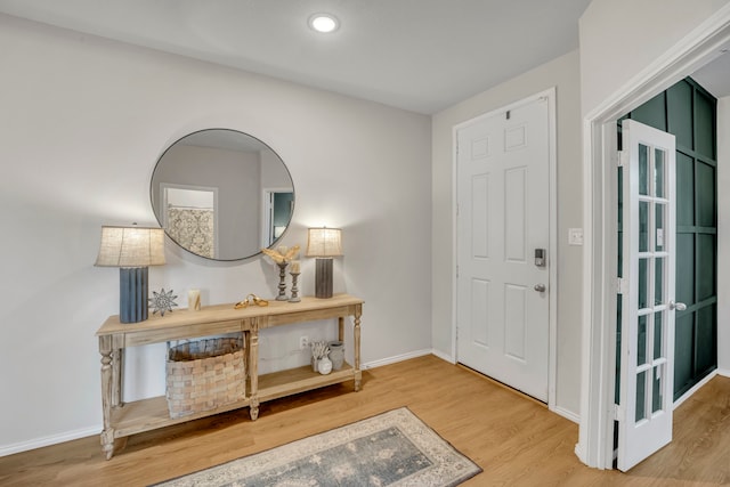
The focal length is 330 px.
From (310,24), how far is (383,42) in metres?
0.49

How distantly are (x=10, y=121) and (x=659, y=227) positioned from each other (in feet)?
12.6

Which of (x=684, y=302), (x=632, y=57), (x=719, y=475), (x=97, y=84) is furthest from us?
(x=684, y=302)

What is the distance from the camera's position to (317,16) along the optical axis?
1925 millimetres

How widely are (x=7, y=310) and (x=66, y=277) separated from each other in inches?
12.5

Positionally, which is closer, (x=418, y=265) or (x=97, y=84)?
(x=97, y=84)

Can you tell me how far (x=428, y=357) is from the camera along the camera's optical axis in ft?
11.3

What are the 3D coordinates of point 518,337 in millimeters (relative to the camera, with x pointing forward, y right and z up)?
(2680, 1244, -758)

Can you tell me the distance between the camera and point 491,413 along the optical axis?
2.36 meters

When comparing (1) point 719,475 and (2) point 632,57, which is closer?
(2) point 632,57

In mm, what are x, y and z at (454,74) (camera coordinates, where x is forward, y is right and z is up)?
(2633, 713, 1345)

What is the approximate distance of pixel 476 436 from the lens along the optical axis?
2.09 m

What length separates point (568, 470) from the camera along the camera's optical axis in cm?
178

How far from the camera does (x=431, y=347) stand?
3557 mm

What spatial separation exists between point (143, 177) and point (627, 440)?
331 cm

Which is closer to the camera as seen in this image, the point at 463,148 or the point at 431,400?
the point at 431,400

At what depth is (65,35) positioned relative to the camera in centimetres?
204

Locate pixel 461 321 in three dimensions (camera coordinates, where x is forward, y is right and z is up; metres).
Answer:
(3.21, 0.94, -0.75)

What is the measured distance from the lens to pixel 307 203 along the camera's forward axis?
2832 mm

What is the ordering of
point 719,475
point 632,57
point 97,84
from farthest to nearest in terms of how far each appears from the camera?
point 97,84
point 719,475
point 632,57

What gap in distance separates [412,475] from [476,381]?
133 centimetres

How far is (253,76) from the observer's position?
259 centimetres

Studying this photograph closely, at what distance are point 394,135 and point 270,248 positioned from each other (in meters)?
1.65
